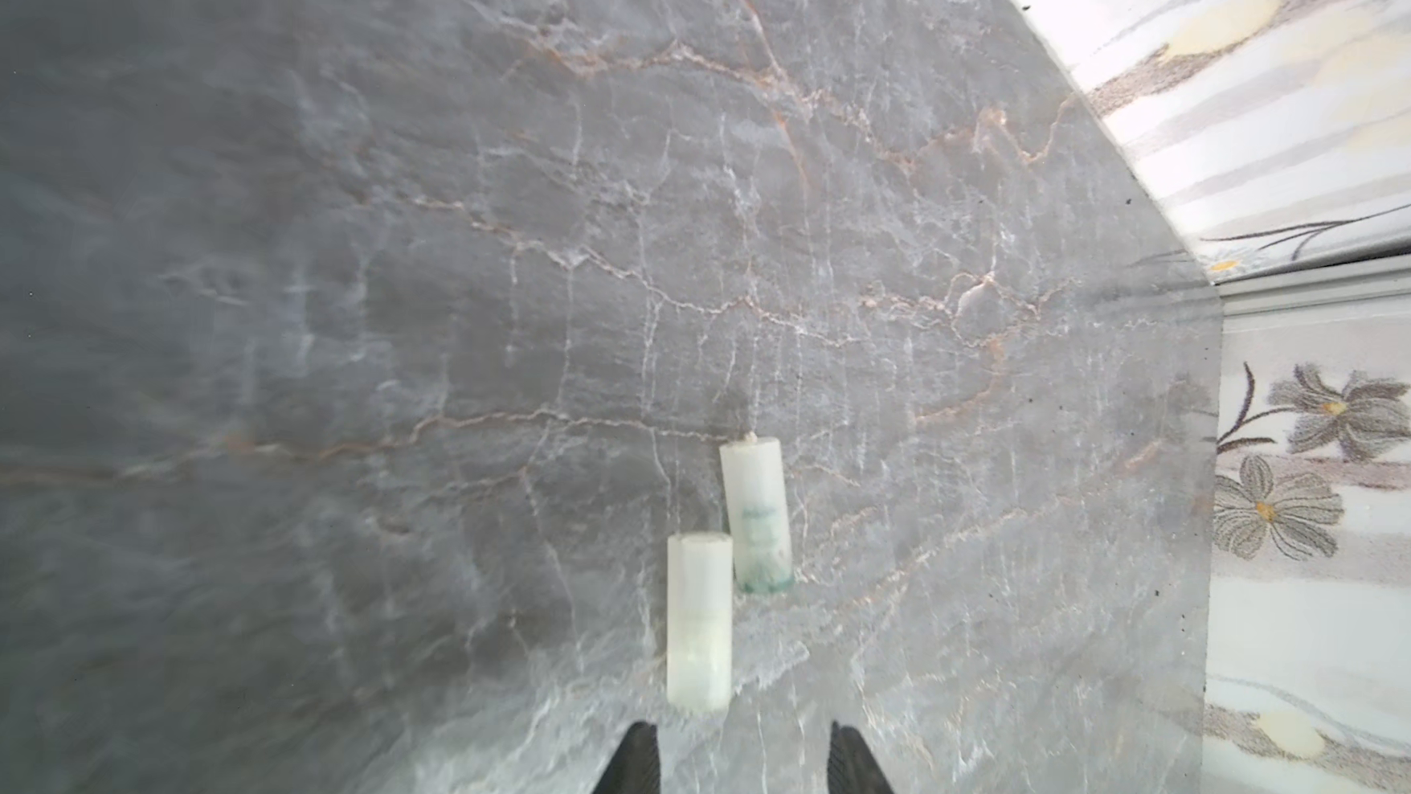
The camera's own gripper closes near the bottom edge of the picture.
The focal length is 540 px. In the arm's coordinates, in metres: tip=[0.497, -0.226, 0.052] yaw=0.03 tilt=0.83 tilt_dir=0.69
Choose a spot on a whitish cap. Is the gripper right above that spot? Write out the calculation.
Whitish cap: at (699, 622)
Where the gripper would land: (630, 681)
Offset right in the image ≈ 0.010 m
Offset up in the image ≈ 0.014 m
Image right, in the arm's axes = (cos(yaw), sin(yaw)) = (cos(0.03), sin(0.03)) = (1.000, 0.030)
Image up, in the arm's axes = (-sin(yaw), cos(yaw)) = (-0.030, 1.000)
Move = offset right × image right + offset up × image up = 0.010 × (1.000, 0.030) + 0.014 × (-0.030, 1.000) = (0.010, 0.014) m
Goal = tip + move = (0.497, -0.226) + (0.010, 0.014) = (0.507, -0.212) m
Distance to move = √(0.010² + 0.014²) = 0.017 m
Lined up (within 0.02 m)? 0.017 < 0.02, so yes
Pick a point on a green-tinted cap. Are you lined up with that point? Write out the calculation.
Green-tinted cap: at (754, 513)
Where the gripper would land: (630, 681)
Offset right in the image ≈ 0.028 m
Offset up in the image ≈ 0.035 m
Image right, in the arm's axes = (cos(yaw), sin(yaw)) = (cos(0.03), sin(0.03)) = (1.000, 0.030)
Image up, in the arm's axes = (-sin(yaw), cos(yaw)) = (-0.030, 1.000)
Move = offset right × image right + offset up × image up = 0.028 × (1.000, 0.030) + 0.035 × (-0.030, 1.000) = (0.027, 0.036) m
Goal = tip + move = (0.497, -0.226) + (0.027, 0.036) = (0.524, -0.190) m
Distance to move = √(0.027² + 0.036²) = 0.045 m
Lined up (within 0.02 m)? 0.045 ≥ 0.02, so no
